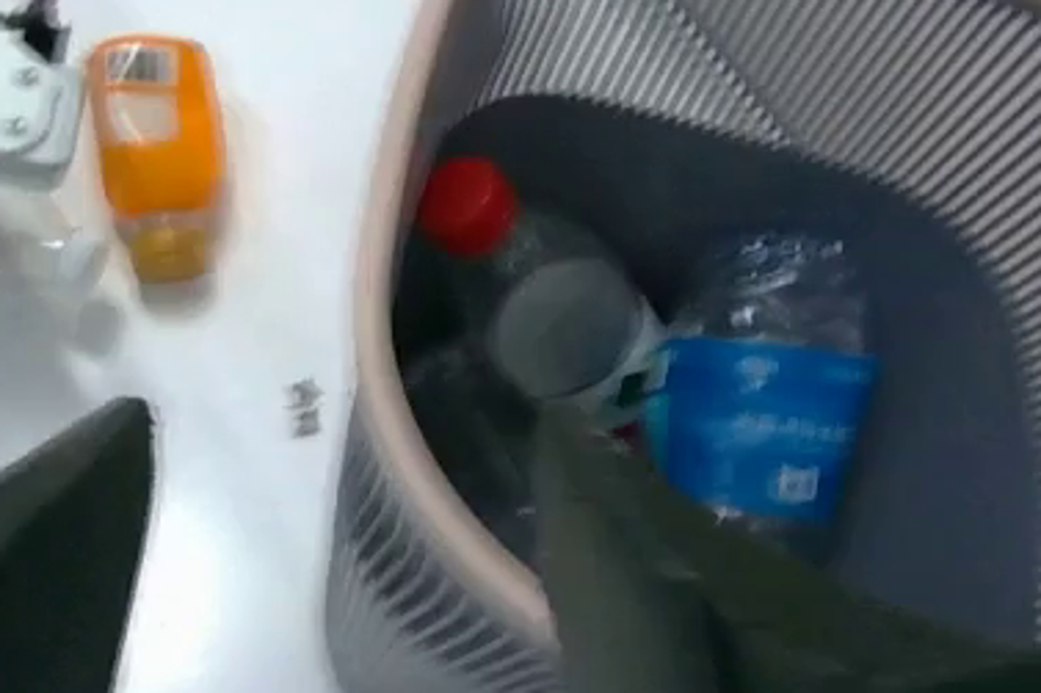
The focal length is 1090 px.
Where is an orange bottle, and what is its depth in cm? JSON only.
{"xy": [153, 95], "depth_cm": 53.2}
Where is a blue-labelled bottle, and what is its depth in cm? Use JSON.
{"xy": [766, 365], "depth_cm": 40.3}
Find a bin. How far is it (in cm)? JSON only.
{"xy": [699, 40], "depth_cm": 36.3}
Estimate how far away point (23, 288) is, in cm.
54.2
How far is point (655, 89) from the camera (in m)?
0.38
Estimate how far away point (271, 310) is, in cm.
55.8
